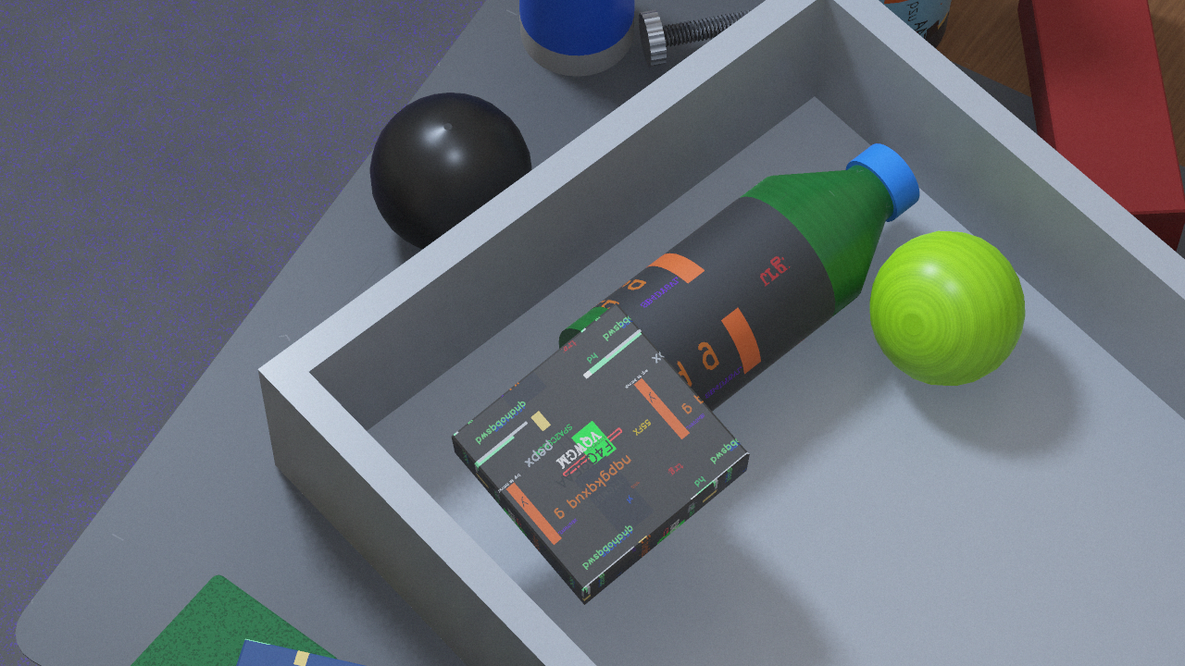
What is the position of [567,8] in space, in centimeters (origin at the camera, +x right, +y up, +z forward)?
(-1.1, 13.7, 128.6)

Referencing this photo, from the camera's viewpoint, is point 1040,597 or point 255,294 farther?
point 255,294

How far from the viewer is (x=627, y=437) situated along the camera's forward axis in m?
1.139

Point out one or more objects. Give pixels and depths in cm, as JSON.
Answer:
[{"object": "bolt", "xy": [678, 33], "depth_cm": 131.9}, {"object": "box", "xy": [600, 452], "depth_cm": 113.7}]

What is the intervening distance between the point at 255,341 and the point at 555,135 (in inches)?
6.31

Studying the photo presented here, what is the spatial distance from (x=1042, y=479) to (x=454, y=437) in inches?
9.65

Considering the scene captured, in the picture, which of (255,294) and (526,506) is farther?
(255,294)

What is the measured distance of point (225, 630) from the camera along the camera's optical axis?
3.801ft

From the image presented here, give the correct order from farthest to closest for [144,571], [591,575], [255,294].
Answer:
[255,294] → [144,571] → [591,575]

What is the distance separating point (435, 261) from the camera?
3.894 ft

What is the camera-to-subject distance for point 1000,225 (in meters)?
1.257

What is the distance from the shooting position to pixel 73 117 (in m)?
2.401

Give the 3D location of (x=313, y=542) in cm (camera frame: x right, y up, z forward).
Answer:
(-11.0, -8.3, 120.7)

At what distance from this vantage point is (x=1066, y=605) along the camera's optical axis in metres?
1.189

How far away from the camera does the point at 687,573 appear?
1197mm

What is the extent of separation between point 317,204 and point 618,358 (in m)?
1.236

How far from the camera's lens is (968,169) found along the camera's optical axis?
1.250 metres

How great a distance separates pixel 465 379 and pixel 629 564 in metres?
0.134
